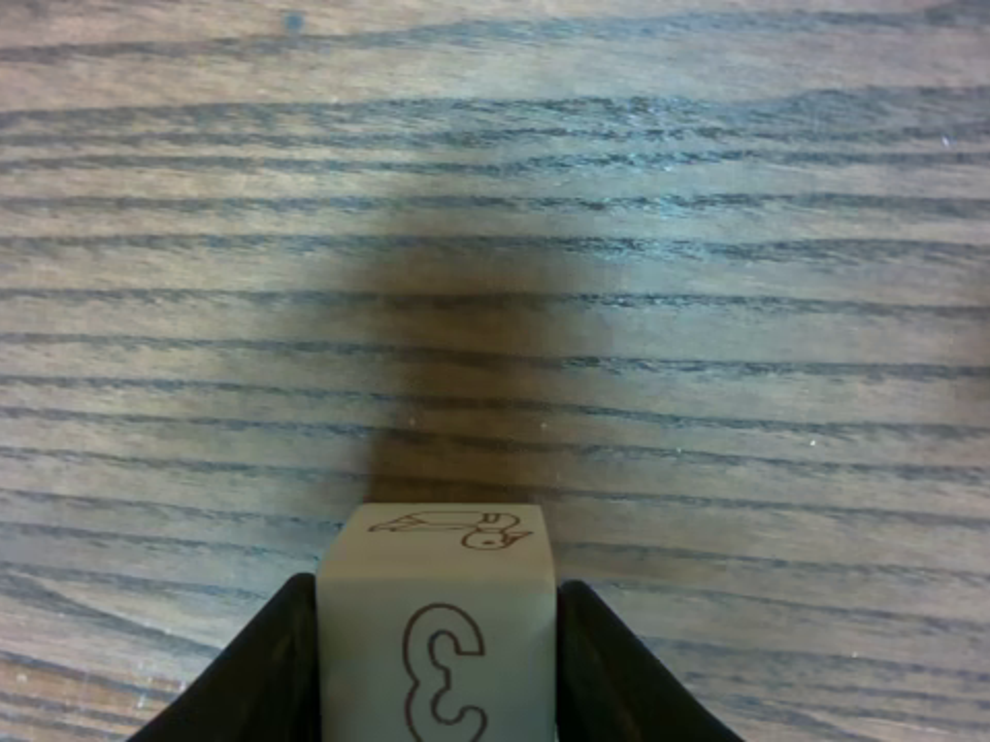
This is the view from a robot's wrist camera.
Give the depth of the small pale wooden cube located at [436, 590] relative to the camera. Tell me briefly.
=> About 0.080m from the camera.
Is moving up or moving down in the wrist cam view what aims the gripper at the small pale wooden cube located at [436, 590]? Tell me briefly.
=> Up.
